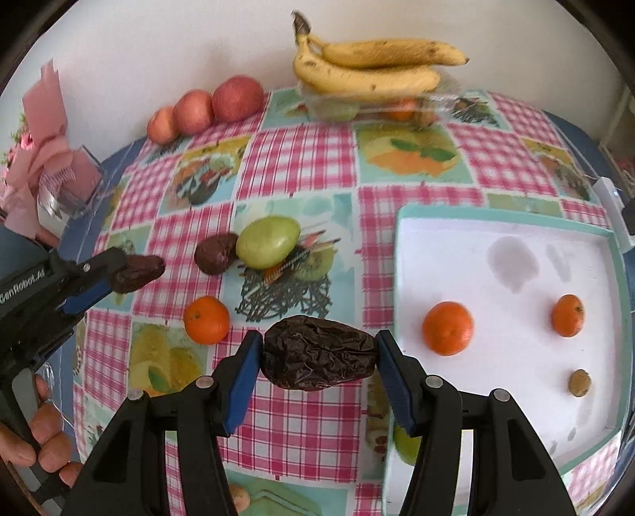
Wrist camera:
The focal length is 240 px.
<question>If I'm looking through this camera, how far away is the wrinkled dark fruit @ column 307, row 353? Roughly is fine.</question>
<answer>The depth is 4 inches.</answer>
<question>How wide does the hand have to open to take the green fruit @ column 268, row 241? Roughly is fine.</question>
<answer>It's about 2 inches across.</answer>
